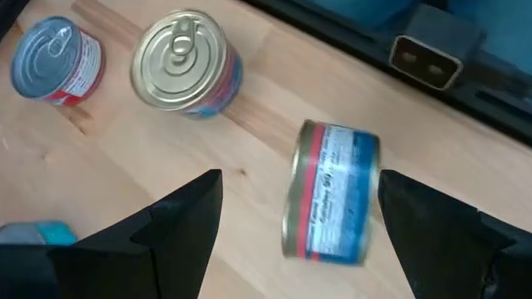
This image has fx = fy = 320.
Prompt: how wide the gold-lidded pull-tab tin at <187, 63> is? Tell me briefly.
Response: Maybe 8.8 centimetres.

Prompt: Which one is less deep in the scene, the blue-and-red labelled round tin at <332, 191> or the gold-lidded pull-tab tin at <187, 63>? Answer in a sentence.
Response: The blue-and-red labelled round tin is nearer.

